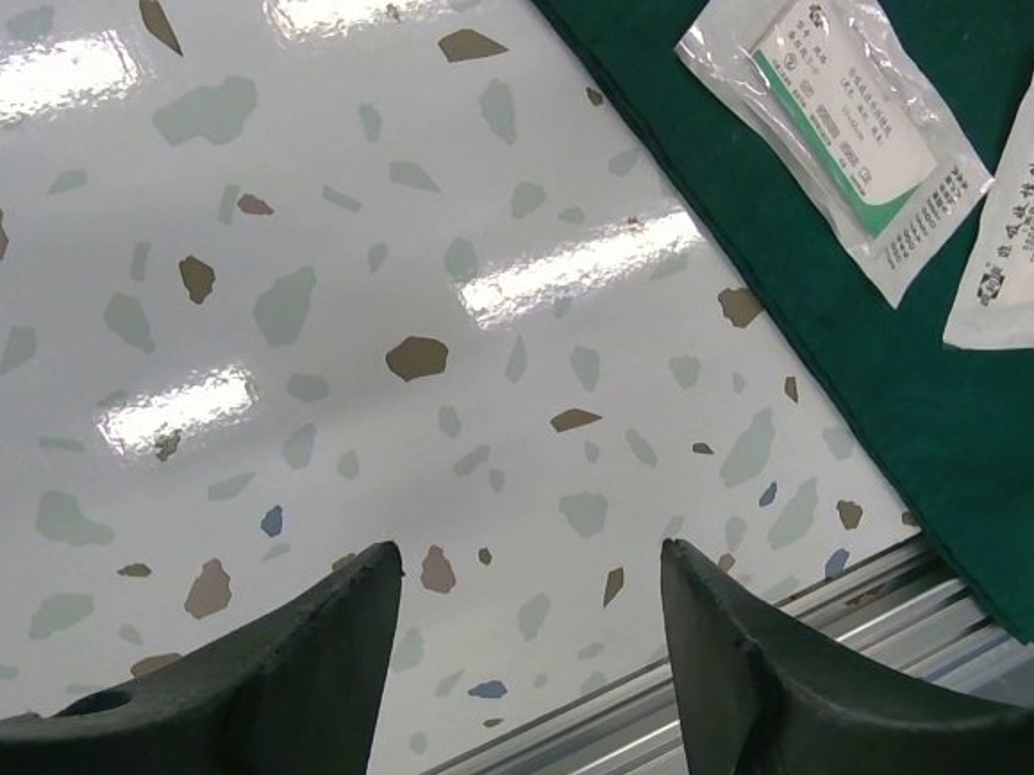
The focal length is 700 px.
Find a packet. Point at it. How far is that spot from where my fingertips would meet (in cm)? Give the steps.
Where the fingertips would meet: pixel (532, 549), depth ≈ 14.8 cm
Packet: pixel (818, 75), depth ≈ 21.8 cm
Ahead = object depth - fingertip depth = 21.8 - 14.8 = 7.0 cm
Right of the fingertips ≈ 8.7 cm
Down from the fingertips ≈ -13.8 cm
Straight-line distance = √(ahead² + right² + down²) = √(7.0² + 8.7² + (-13.8)²) = 17.8 cm
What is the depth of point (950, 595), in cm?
35.8
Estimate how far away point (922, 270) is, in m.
0.264
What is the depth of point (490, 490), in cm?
24.5
